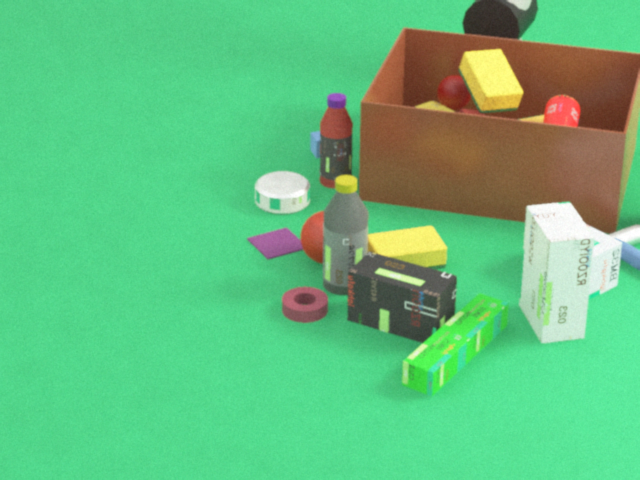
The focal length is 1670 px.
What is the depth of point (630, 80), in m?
2.719
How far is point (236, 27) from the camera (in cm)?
321.0
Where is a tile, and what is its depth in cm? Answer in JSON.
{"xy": [276, 243], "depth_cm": 249.3}
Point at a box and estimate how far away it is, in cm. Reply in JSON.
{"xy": [400, 297], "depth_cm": 225.2}
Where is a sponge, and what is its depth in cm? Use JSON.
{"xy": [490, 81], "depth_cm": 262.7}
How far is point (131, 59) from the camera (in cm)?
307.7
